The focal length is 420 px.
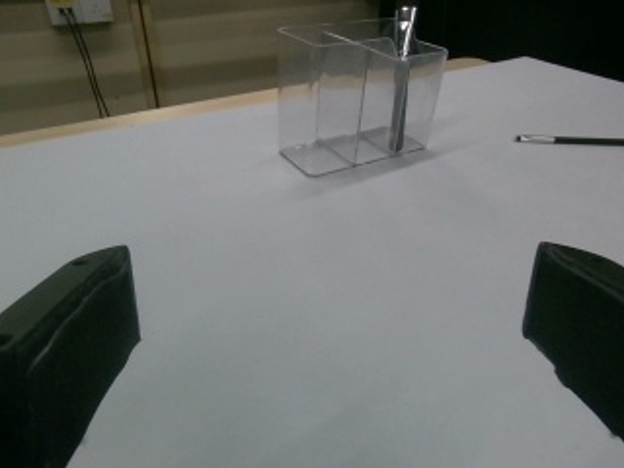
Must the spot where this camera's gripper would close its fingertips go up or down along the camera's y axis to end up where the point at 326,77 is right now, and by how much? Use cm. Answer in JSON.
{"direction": "up", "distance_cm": 11.6}

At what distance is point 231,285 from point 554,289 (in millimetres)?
177

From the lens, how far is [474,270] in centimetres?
25.8

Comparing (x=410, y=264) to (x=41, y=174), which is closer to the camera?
(x=410, y=264)

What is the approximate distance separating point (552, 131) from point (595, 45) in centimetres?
76.3

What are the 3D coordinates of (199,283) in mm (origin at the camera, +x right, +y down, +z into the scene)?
(-63, 28, 236)

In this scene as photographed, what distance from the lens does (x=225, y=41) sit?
59.63 inches

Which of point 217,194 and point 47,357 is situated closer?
point 47,357

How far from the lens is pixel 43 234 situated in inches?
10.42

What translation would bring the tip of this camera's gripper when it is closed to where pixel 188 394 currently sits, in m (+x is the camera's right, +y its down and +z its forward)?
(-0.057, 0.062, 0.067)

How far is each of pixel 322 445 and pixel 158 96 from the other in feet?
4.98

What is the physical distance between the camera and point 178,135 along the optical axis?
39.1 centimetres

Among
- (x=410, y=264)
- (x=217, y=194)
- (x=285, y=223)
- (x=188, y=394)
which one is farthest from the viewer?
(x=217, y=194)

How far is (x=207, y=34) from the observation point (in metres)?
1.46

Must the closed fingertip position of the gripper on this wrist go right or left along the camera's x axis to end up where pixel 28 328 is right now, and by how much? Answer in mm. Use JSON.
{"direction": "left", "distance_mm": 44}

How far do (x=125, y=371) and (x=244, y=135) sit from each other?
26.2cm

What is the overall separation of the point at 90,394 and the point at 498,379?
180 millimetres

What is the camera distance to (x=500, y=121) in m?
0.45

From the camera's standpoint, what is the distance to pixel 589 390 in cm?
8.2

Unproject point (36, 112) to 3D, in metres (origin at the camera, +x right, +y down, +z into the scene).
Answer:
(-0.845, -0.374, 1.244)

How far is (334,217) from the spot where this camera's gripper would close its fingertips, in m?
0.18

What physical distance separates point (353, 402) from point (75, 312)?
143 mm

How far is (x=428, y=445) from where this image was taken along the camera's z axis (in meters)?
0.17

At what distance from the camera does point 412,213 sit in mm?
304

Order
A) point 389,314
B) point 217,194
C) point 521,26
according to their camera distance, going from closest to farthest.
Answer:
point 389,314, point 217,194, point 521,26

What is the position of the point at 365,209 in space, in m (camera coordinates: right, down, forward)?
(0.038, -0.017, 0.305)

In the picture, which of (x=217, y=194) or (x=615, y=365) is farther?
(x=217, y=194)
